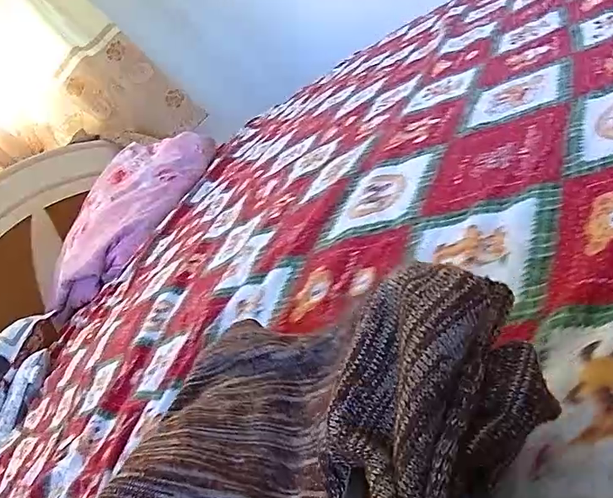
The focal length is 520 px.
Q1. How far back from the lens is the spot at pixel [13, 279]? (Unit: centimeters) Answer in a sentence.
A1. The spot at pixel [13, 279] lies at roughly 143.7 cm from the camera.

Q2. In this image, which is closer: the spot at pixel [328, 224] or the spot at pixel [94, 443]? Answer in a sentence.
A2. Of the spot at pixel [328, 224] and the spot at pixel [94, 443], nearest the camera position is the spot at pixel [328, 224].

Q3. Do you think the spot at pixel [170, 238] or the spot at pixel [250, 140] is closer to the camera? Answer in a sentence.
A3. Comparing the spot at pixel [170, 238] with the spot at pixel [250, 140], the nearer to the camera is the spot at pixel [170, 238].

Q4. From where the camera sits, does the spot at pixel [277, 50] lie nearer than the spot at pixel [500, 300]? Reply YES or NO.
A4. NO.

